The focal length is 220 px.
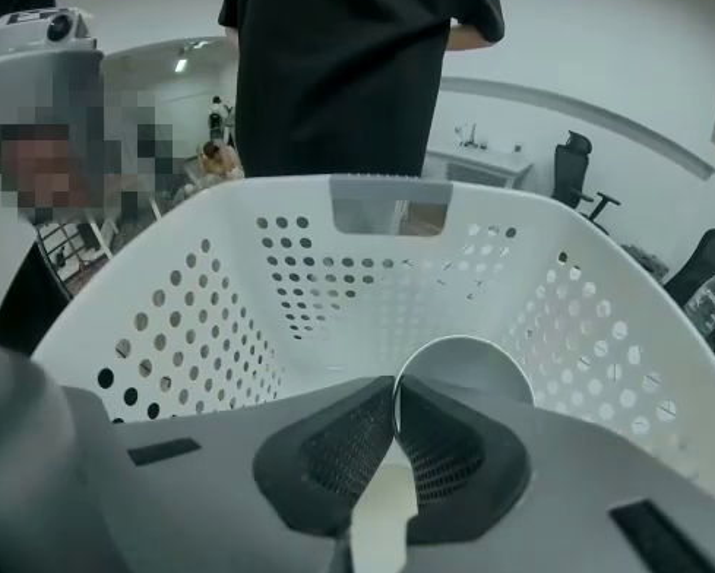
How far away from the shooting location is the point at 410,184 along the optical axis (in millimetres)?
126

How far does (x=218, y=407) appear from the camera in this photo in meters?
0.144

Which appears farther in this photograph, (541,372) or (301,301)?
(301,301)

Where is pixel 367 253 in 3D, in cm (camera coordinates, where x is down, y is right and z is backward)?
(-2.4, 0.7, -16.0)

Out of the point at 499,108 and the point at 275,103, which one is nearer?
the point at 275,103

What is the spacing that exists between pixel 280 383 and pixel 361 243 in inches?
7.22

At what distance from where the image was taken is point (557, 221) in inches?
4.34

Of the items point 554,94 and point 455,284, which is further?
point 554,94

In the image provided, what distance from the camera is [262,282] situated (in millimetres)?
187

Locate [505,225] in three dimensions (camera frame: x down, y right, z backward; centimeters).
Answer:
(-4.2, 10.2, -13.0)

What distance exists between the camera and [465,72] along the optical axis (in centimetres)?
149.1

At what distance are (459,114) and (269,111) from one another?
8.316ft

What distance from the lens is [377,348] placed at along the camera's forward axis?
0.228 metres

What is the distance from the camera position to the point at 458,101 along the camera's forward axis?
175.5cm

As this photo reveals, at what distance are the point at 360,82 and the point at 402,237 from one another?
28.0 cm

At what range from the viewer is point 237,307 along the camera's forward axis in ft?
0.581

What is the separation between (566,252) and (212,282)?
0.245m
